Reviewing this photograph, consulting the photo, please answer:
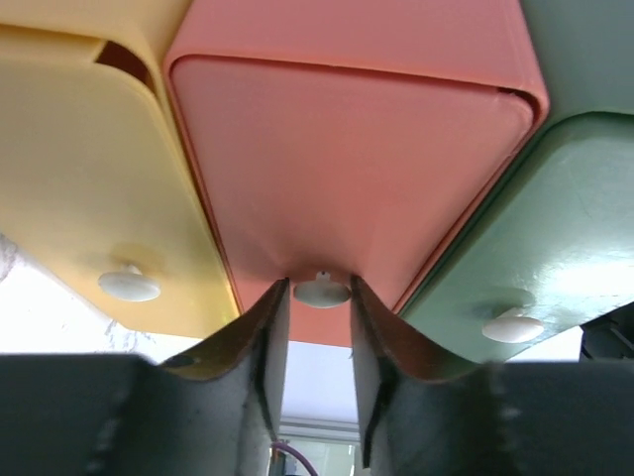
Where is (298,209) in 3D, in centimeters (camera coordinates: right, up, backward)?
(-0.6, 0.8, -10.3)

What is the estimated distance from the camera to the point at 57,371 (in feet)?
0.11

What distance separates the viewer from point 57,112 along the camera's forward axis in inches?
2.90

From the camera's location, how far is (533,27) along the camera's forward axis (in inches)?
3.15

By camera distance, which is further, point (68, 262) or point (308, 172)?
point (68, 262)

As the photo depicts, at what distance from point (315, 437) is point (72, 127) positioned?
32.77 inches

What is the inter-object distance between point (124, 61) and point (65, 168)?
0.04 metres

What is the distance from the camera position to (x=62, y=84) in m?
0.07

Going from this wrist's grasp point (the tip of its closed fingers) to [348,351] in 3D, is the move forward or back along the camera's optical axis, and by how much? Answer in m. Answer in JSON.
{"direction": "forward", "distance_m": 0.550}

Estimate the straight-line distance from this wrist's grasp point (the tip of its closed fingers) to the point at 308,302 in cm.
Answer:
1.1

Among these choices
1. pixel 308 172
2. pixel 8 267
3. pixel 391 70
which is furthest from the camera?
pixel 8 267

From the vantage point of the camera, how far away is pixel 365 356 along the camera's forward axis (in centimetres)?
9.1

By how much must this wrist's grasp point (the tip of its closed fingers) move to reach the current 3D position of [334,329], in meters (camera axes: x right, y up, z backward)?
(0.007, -0.024, -0.036)

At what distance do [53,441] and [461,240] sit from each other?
0.10m

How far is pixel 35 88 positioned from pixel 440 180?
82mm

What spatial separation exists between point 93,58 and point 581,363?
0.08 m

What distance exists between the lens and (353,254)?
123mm

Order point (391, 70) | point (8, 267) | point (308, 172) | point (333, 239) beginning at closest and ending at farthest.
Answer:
1. point (391, 70)
2. point (308, 172)
3. point (333, 239)
4. point (8, 267)

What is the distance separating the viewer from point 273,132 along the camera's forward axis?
0.08 m

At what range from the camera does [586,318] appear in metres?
0.14

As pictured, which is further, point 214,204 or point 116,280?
point 116,280

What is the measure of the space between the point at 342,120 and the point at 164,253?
3.07 inches

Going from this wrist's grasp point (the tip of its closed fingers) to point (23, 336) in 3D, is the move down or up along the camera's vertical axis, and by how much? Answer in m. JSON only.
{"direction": "down", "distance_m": 0.019}

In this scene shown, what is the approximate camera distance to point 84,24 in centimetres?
6.5

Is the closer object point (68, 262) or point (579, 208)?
point (579, 208)

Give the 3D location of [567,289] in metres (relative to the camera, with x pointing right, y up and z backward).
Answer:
(0.078, -0.016, -0.123)

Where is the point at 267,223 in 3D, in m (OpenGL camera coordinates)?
(-0.015, 0.005, -0.110)
